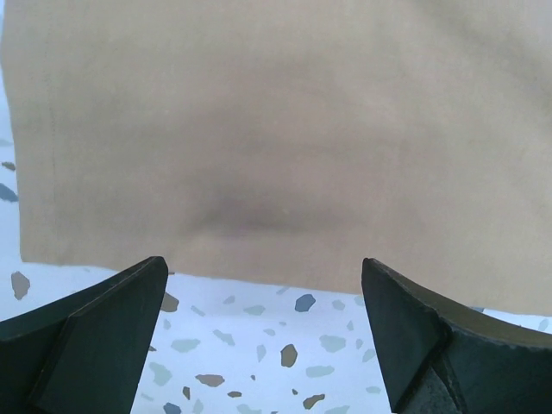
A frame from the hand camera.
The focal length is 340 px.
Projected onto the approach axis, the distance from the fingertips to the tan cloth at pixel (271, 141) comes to 8 cm.
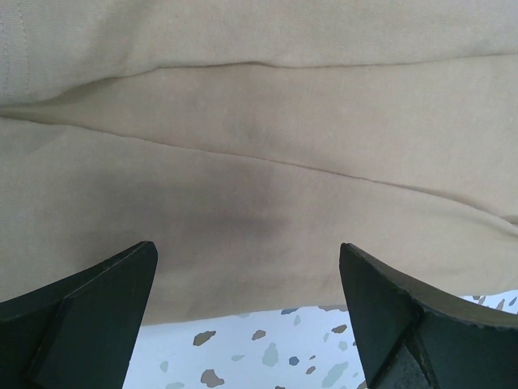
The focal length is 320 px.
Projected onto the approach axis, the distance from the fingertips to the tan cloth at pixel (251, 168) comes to 5 cm.
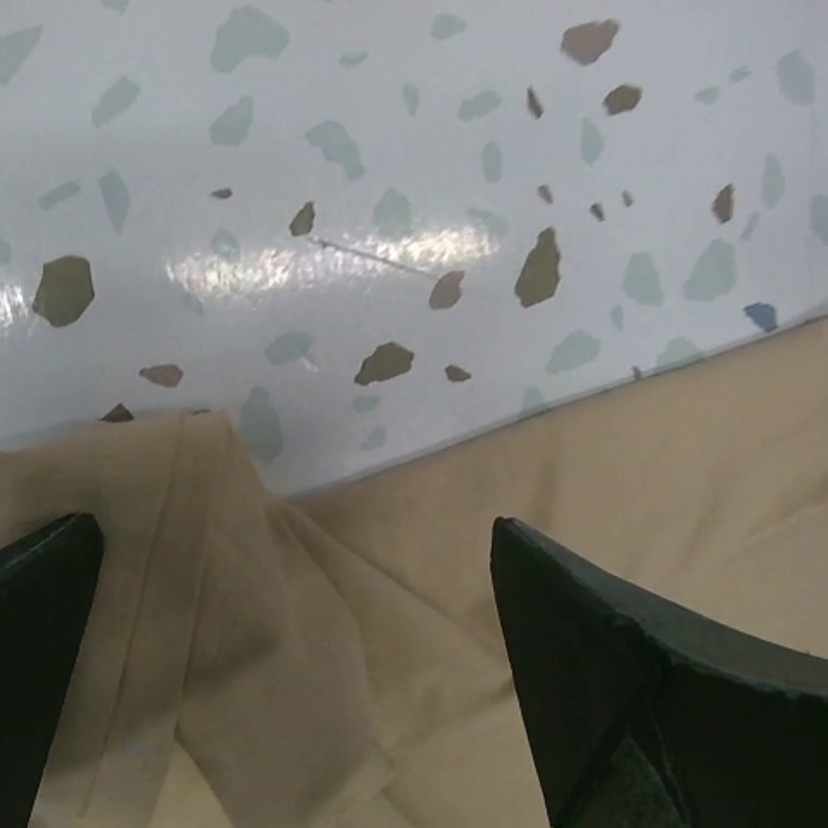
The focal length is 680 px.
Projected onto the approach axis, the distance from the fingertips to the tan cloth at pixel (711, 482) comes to 6 cm.
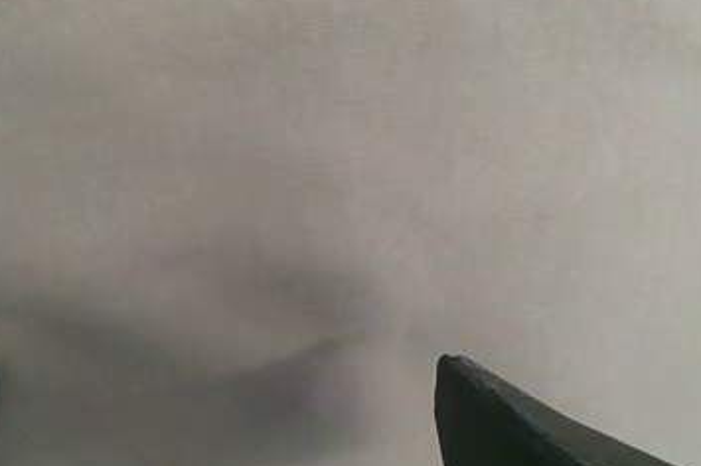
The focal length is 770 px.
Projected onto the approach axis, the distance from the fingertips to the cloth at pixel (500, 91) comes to 6 cm.
